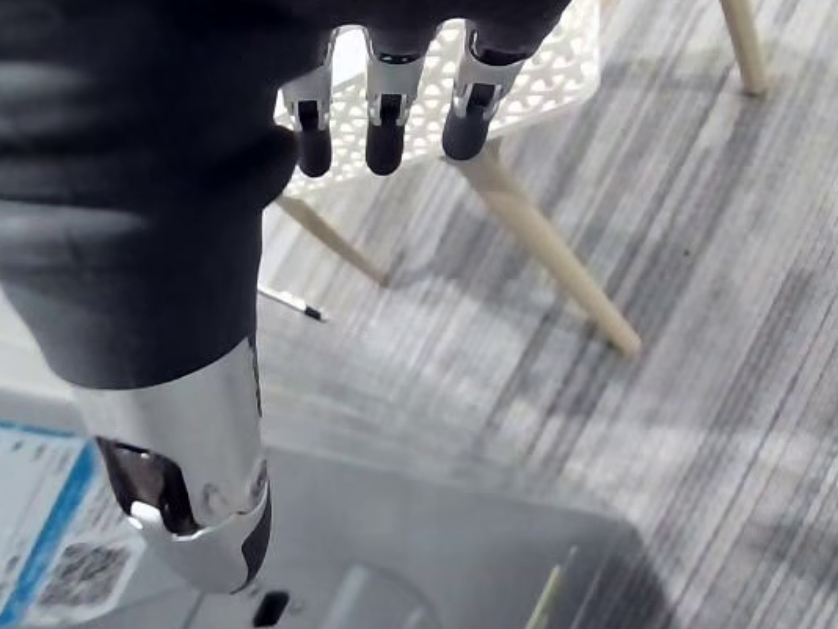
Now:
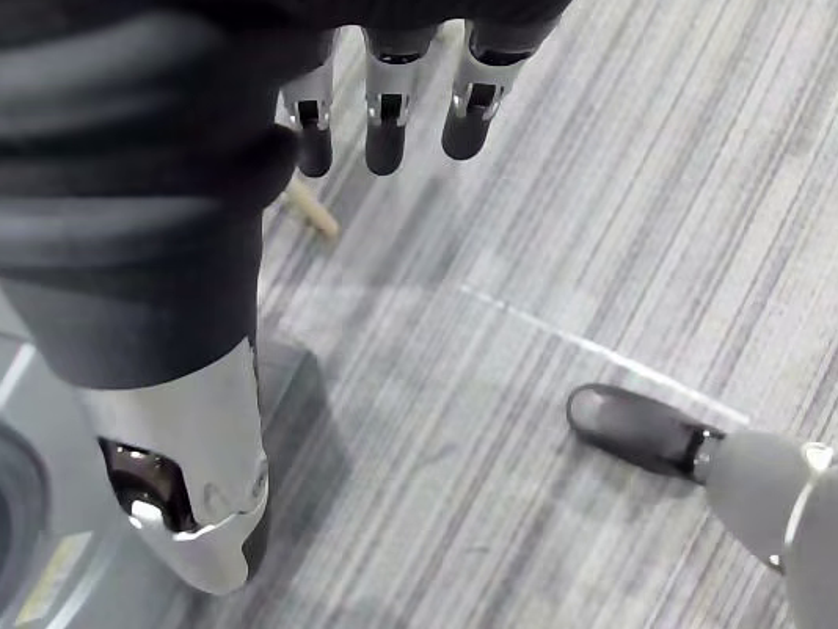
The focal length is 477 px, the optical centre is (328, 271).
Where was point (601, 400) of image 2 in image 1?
out of view
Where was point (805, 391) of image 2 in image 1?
out of view
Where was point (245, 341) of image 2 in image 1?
on the gripper
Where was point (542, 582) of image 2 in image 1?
out of view
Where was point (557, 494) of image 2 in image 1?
out of view
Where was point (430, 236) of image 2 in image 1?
[812, 358]
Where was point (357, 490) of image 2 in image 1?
out of view
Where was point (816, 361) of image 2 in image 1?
out of view
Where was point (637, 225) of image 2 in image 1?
out of view
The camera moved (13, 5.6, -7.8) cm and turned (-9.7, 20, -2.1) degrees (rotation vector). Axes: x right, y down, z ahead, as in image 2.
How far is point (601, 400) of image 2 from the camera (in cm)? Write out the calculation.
In image 1: out of view, so can't triangulate
Depth: about 51.2 cm
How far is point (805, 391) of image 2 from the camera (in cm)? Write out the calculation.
In image 1: out of view, so can't triangulate
Depth: about 46.4 cm
